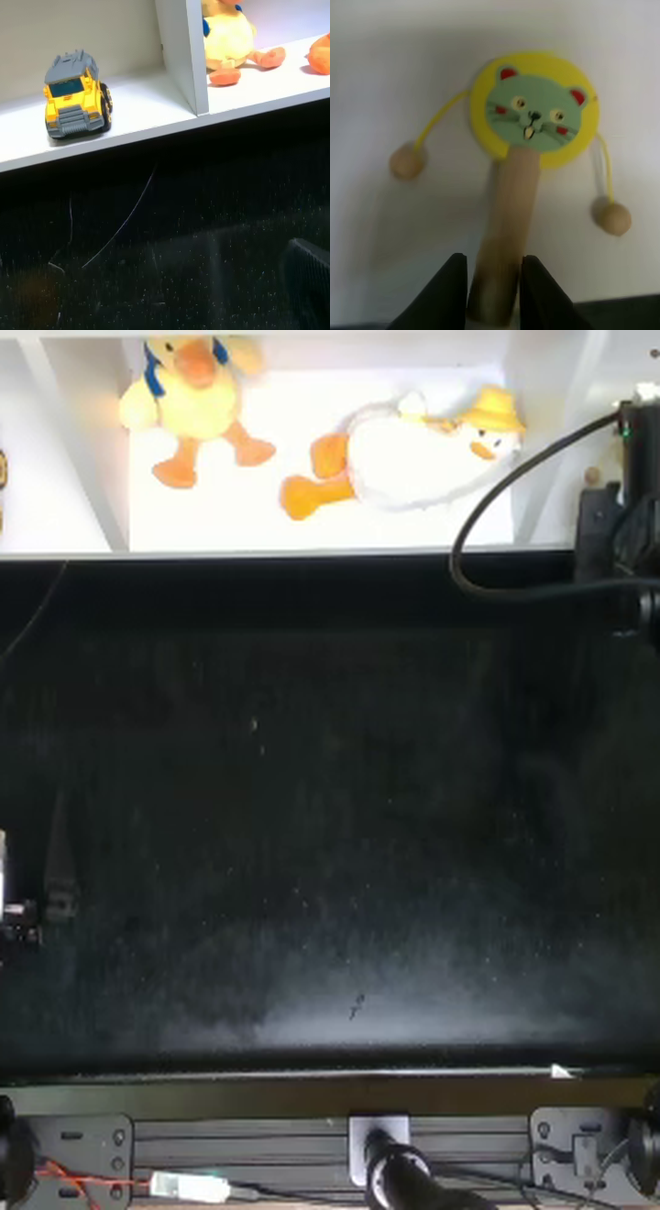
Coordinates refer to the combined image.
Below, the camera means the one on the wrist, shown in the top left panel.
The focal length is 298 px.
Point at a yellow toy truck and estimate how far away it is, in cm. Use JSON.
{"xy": [76, 96], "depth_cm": 28.7}
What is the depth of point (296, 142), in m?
0.381
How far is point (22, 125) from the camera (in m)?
0.376
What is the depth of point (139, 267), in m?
0.275
